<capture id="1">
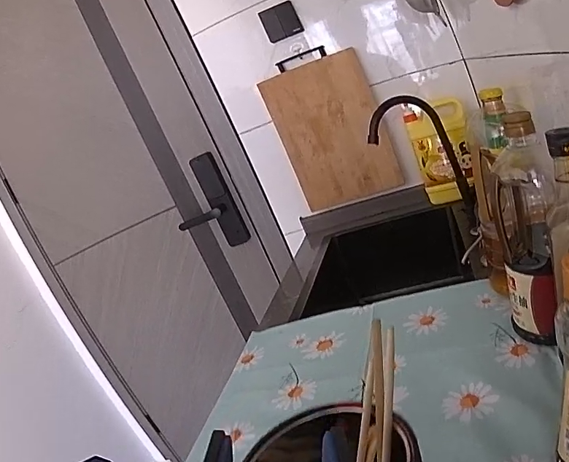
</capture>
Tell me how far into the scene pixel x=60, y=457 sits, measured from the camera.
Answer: about 1.339 m
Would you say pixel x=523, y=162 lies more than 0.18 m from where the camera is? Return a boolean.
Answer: true
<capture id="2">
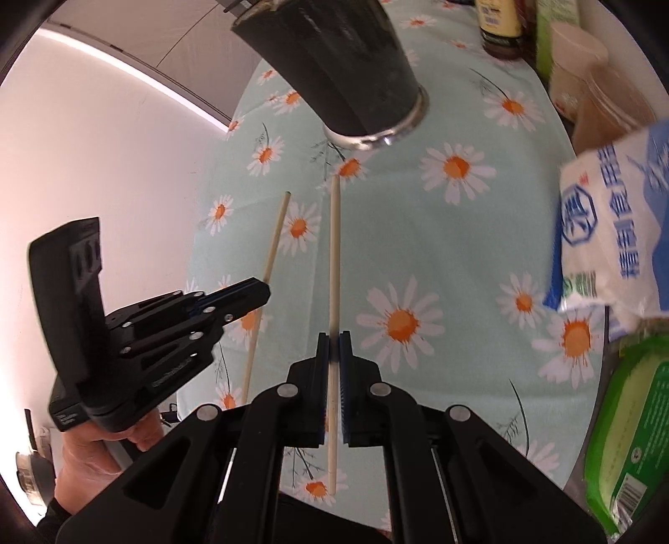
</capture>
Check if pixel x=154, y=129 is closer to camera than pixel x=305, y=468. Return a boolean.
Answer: false
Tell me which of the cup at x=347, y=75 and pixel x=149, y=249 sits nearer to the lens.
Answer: the cup at x=347, y=75
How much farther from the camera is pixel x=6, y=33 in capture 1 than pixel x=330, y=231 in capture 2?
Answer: 0.972 m
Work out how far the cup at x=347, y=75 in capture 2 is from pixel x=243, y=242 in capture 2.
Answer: about 0.209 m
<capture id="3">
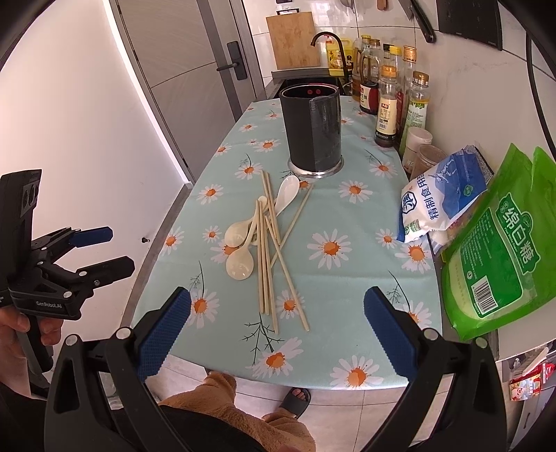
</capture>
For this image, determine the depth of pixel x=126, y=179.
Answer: about 1.249 m
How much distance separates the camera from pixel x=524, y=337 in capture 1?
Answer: about 0.475 m
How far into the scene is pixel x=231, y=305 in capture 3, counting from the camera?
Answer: about 0.283 m
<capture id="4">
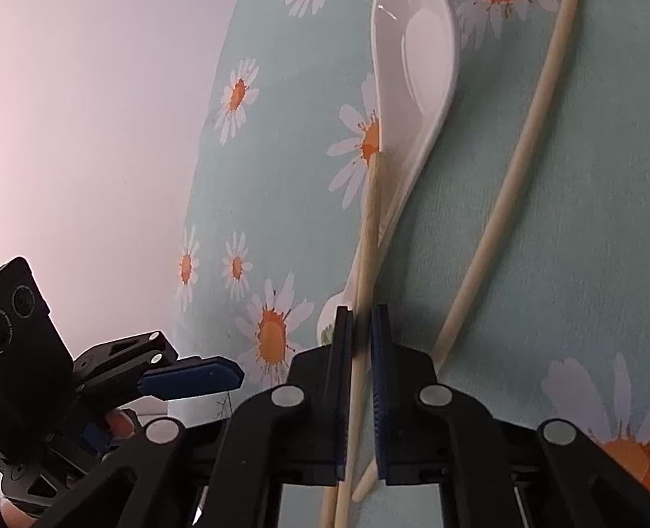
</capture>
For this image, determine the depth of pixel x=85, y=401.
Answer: about 0.194 m
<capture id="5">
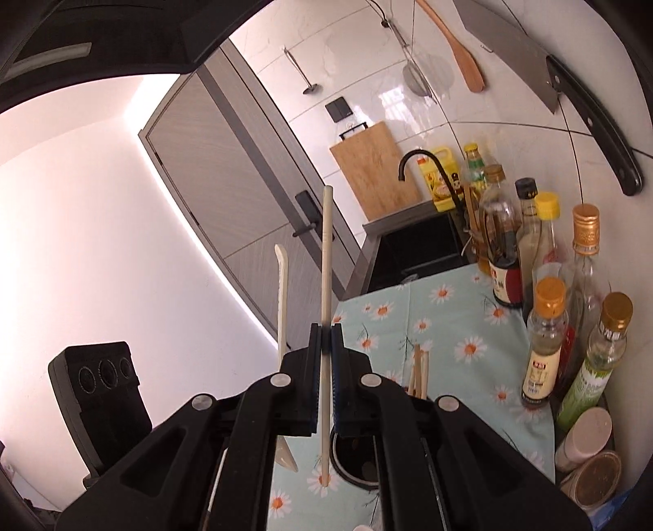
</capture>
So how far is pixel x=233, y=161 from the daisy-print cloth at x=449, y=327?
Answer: about 1.211 m
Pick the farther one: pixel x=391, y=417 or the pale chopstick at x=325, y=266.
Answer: the pale chopstick at x=325, y=266
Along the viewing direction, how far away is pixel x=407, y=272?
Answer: about 1.047 m
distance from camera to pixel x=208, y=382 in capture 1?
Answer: about 1.545 m
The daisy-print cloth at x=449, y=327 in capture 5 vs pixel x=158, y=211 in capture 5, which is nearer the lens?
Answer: the daisy-print cloth at x=449, y=327 in capture 5
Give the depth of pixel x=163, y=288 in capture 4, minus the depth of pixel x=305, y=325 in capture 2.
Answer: 1.161 m
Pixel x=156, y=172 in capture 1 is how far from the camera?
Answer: about 1.283 m
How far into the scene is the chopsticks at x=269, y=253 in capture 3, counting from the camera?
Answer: about 0.321 m
